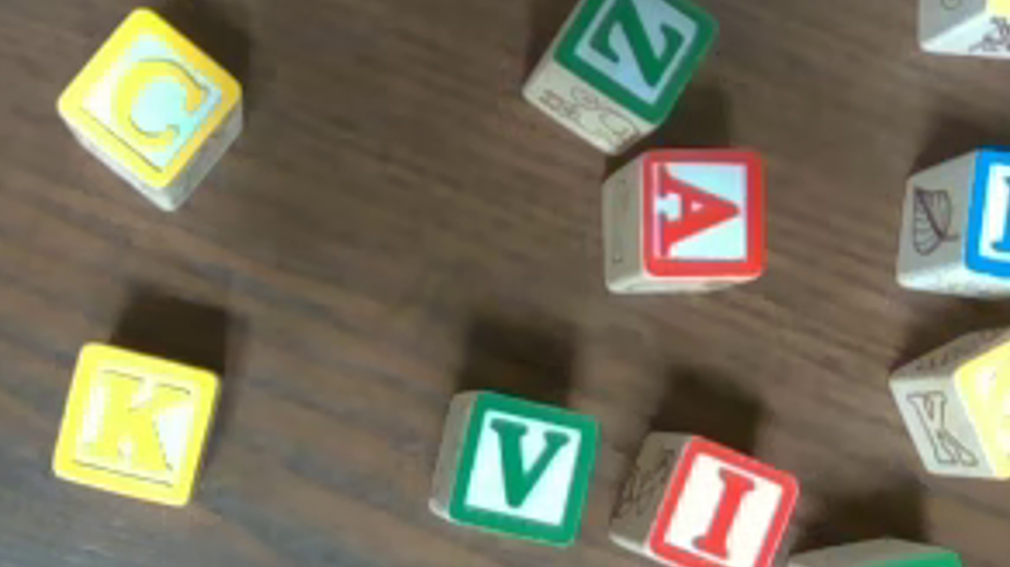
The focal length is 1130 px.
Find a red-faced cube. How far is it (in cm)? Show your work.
Position in the image: (683, 198)
Edges: (603, 221), (762, 221)
Apparent size = 762 − 603 = 159 px
Real size ≈ 3.7 cm
Distance = focal length × real size ÷ apparent size = 1130 × 3.7 ÷ 159 = 26.3 cm
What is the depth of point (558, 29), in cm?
28.4
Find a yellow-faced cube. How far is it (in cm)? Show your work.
Position in the image: (153, 98)
Edges: (110, 163), (204, 52)
Apparent size = √((204 − 110)² + (163 − 52)²) = 145 px
Real size ≈ 3.1 cm
Distance = focal length × real size ÷ apparent size = 1130 × 3.1 ÷ 145 = 24.2 cm
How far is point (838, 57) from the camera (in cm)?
29.3
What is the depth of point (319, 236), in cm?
27.7
